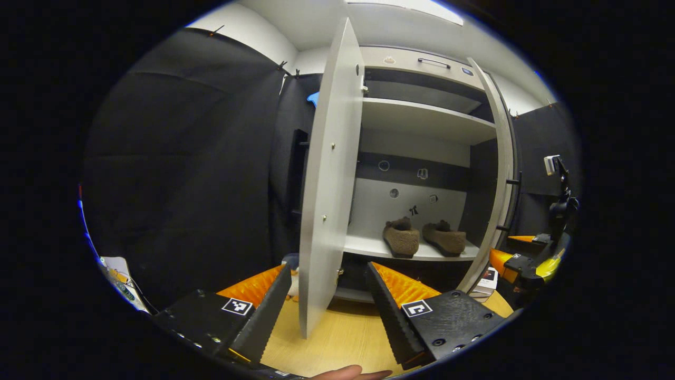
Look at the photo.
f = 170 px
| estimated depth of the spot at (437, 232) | 17.5 in. |
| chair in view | NO. |
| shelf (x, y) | (369, 247) |
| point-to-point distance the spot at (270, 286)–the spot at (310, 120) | 38.8 in. |
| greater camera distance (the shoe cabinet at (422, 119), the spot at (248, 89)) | The spot at (248, 89). |
